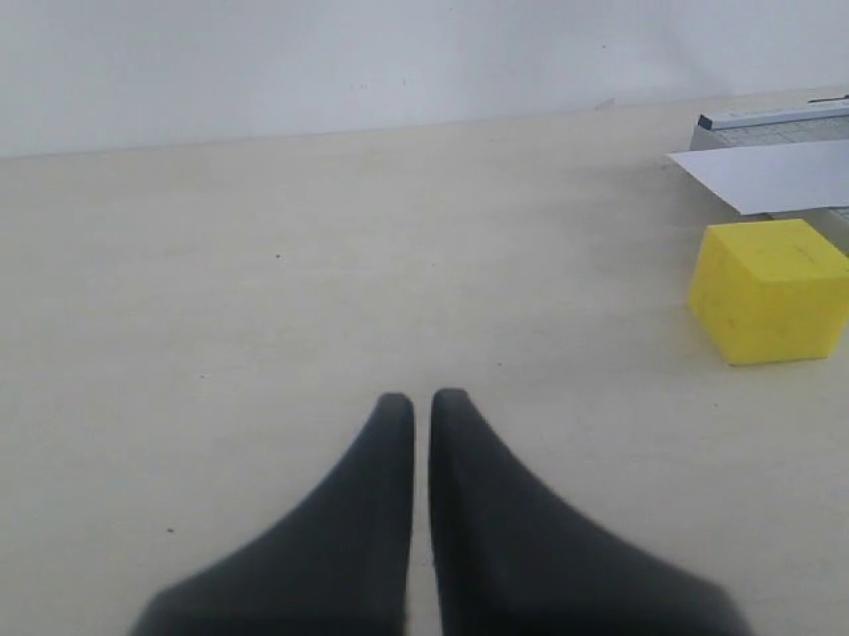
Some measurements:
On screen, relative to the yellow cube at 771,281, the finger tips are lower.
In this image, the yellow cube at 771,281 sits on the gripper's right.
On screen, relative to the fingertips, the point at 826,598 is lower.
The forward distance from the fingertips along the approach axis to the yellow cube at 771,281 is 22.1 centimeters.
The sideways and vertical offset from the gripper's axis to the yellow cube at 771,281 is 18.0 centimeters to the right and 4.5 centimeters down.
